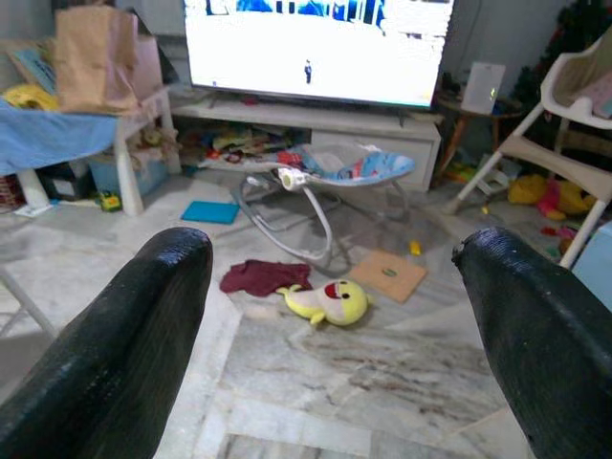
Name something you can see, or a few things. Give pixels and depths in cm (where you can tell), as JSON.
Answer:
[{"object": "crumpled dark red cloth", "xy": [256, 276], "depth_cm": 123.4}, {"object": "yellow plush toy", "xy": [329, 302], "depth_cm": 106.4}, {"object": "brown paper bag", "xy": [95, 57]}, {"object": "glowing television", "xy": [316, 48]}]

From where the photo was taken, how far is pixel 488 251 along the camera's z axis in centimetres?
9.0

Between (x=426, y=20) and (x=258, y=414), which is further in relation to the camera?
(x=426, y=20)

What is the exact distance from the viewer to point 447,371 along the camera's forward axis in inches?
38.63

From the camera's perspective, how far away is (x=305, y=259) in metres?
1.333

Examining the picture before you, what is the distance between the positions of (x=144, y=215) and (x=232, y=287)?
1.856 feet

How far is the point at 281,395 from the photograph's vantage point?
0.909 meters

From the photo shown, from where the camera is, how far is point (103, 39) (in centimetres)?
122.8

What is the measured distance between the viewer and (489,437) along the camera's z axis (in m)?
0.853

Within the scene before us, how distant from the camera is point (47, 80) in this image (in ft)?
4.892

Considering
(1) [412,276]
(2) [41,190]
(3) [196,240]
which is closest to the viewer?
(3) [196,240]

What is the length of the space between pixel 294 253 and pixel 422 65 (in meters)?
0.985

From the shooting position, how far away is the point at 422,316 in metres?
1.133

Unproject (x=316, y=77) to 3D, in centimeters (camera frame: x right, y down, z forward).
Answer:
(4.8, -65.4, 174.7)

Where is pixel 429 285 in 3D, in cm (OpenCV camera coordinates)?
(39.7, 19.4, 124.7)

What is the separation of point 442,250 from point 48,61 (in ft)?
5.464

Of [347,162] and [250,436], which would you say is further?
[347,162]

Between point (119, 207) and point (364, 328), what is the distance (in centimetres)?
106.9
